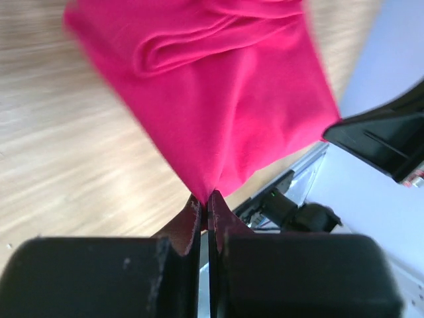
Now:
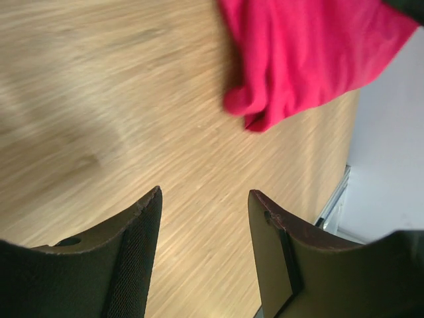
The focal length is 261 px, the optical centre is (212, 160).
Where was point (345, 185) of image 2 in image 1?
[322, 153]
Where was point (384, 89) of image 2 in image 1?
[390, 43]
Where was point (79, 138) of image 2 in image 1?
out of view
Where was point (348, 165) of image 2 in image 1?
hidden
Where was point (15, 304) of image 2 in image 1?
on the gripper
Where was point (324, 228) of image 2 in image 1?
[292, 185]
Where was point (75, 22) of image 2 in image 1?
out of view
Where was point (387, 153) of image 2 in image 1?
hidden
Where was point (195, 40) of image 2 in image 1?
out of view
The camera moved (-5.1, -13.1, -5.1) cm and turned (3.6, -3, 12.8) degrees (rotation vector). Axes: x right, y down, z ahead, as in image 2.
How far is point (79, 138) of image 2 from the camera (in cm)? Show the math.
Same point in image 1: out of view, so can't triangulate
Estimated depth ≈ 13.9 cm
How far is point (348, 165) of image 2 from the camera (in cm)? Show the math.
Same point in image 1: hidden, so can't triangulate
Estimated depth ≈ 75.5 cm
